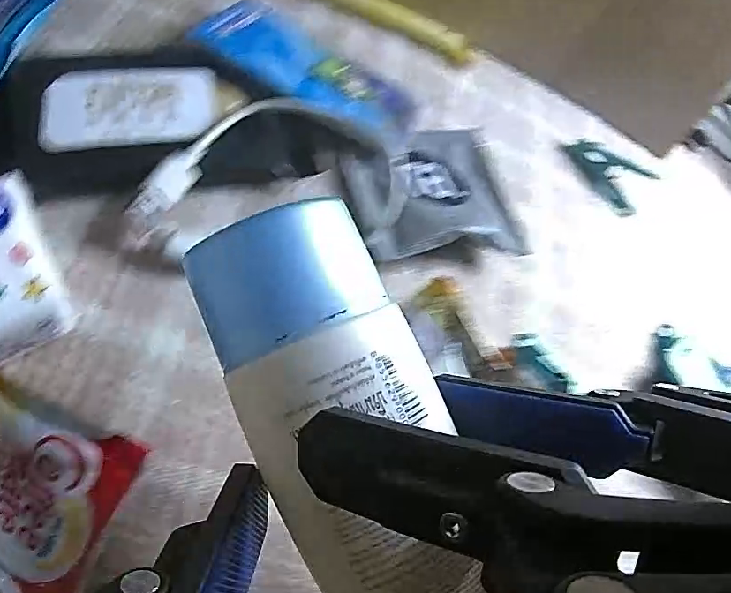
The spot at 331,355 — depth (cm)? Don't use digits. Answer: eleven centimetres
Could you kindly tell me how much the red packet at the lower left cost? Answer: Sorry, I can't tell from the photo.
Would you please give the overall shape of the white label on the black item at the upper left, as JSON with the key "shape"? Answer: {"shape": "rounded rectangle"}
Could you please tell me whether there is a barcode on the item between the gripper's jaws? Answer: Yes, there is.
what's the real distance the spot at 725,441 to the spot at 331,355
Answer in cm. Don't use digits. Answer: nine centimetres
